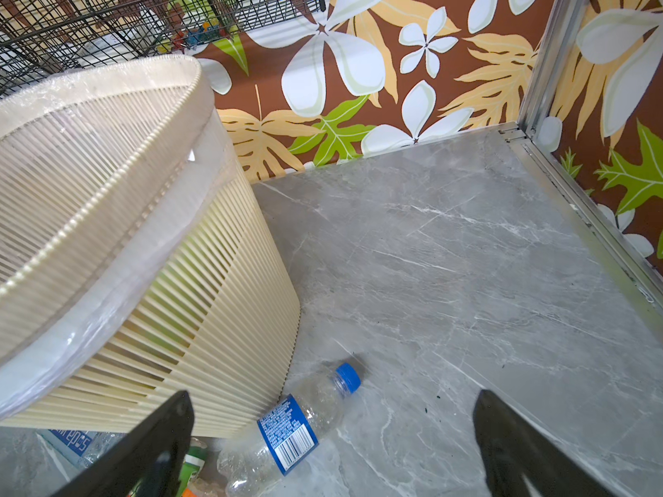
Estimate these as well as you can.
(1) How much extra depth does the point at (514, 249) have over the point at (349, 422)?
(1) 5.6 inches
(2) 3.1 inches
Solution: 2
(2) Can you estimate how far the point at (514, 249) is from the point at (117, 429)?
(1) 18.3 inches
(2) 9.9 inches
Solution: 1
(3) Tell me the distance between the camera and the point at (239, 237).
(1) 28.4 inches
(2) 16.1 inches
(3) 9.1 inches
Solution: 3
(4) Depth reading at the point at (226, 412)?
(1) 10.1 inches
(2) 5.9 inches
Solution: 1
(5) Quick check: how far is the point at (512, 278) from the point at (349, 422)?
(1) 10.7 inches
(2) 7.1 inches
(3) 16.2 inches
Solution: 1
(6) depth from camera for the point at (567, 315)
(1) 13.2 inches
(2) 20.0 inches
Solution: 1
